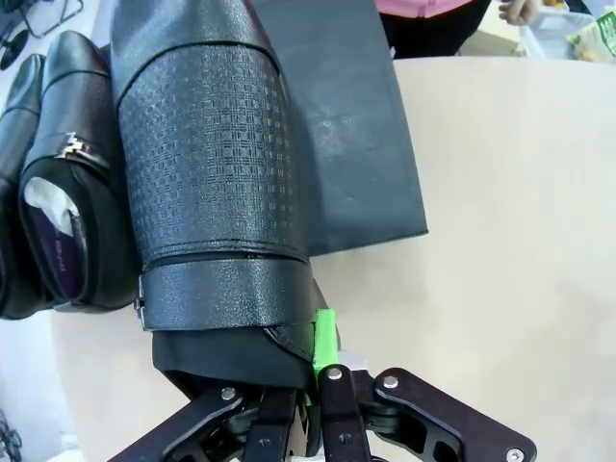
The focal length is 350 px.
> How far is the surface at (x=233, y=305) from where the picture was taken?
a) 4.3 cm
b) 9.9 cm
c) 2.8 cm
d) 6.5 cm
b
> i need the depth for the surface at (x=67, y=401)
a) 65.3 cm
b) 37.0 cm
b
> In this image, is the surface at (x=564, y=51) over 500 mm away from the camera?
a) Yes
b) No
a
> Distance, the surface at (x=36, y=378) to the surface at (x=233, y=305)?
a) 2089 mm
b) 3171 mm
a
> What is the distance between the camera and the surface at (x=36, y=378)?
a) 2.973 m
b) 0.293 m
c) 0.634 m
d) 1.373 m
d
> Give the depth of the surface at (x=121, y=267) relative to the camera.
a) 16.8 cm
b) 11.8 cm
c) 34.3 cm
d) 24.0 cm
d
